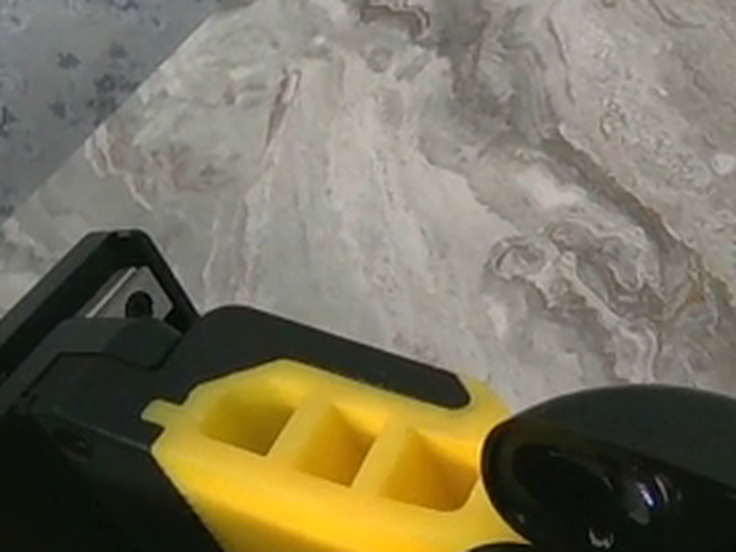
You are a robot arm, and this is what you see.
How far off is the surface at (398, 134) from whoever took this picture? roughly 0.530 m
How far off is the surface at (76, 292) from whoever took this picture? roughly 0.183 m
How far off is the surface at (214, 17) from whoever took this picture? roughly 0.664 m
